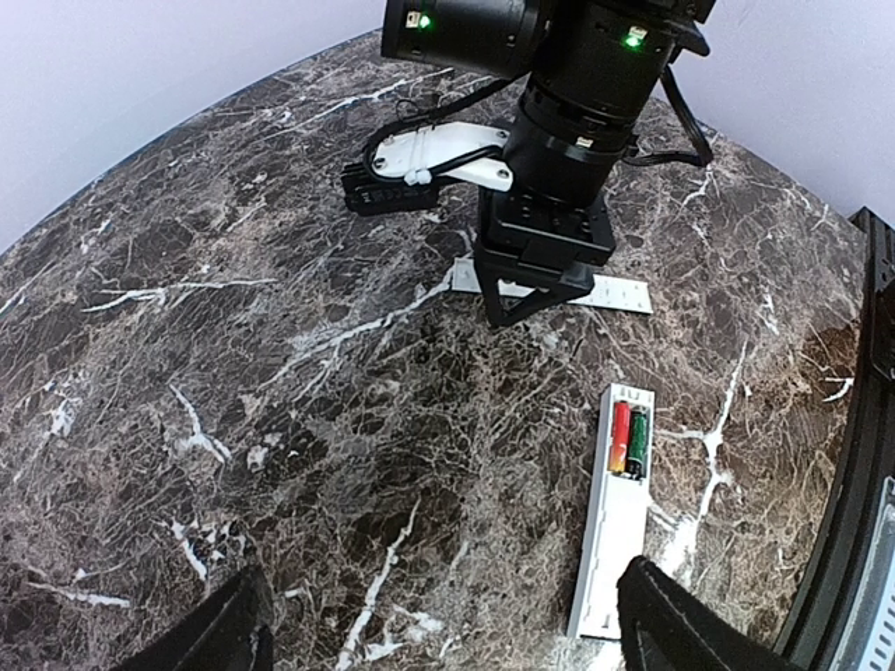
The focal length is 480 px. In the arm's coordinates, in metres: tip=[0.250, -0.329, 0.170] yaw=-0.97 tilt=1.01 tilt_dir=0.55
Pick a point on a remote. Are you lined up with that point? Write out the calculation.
Remote: at (604, 558)
Spot straight below the gripper: (424, 609)
Error right in the image: about 0.092 m
Error up in the image: about 0.021 m
Image right, in the arm's axes = (cos(yaw), sin(yaw)) = (cos(-0.97), sin(-0.97)) = (0.565, -0.825)
Image up, in the arm's axes = (-sin(yaw), cos(yaw)) = (0.825, 0.565)
Move = error right * image right + error up * image up = 0.092 * (0.565, -0.825) + 0.021 * (0.825, 0.565) = (0.069, -0.064) m
Target = tip + move = (0.250, -0.329) + (0.069, -0.064) = (0.319, -0.393) m
Length of the move = sqrt(0.069^2 + (-0.064)^2) = 0.094 m
Lined up (within 0.02 m)? 0.094 >= 0.02, so no
